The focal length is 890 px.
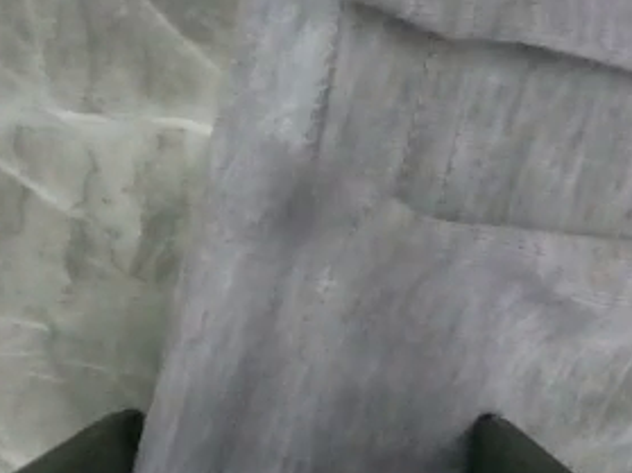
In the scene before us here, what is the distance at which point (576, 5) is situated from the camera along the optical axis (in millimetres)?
122

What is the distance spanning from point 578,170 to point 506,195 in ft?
0.036

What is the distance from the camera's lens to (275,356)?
138 mm

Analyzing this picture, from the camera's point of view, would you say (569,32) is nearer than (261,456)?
Yes

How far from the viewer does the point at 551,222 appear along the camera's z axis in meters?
0.132

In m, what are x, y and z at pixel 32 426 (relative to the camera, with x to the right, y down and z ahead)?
(-0.048, 0.032, 0.150)

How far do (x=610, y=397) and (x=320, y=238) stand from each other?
53mm

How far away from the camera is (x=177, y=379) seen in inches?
5.54

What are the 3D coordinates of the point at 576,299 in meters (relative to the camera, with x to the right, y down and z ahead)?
(0.040, 0.010, 0.134)

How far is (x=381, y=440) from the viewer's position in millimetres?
142

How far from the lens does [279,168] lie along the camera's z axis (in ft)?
0.426

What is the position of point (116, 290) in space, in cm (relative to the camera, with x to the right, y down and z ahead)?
(-3.1, 0.9, 14.1)

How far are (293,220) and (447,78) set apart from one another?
30mm

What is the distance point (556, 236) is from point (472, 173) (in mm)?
16

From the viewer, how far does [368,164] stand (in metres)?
0.131

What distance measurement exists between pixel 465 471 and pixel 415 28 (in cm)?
7.1

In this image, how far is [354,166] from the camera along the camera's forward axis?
0.130 meters

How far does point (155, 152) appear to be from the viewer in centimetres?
13.4
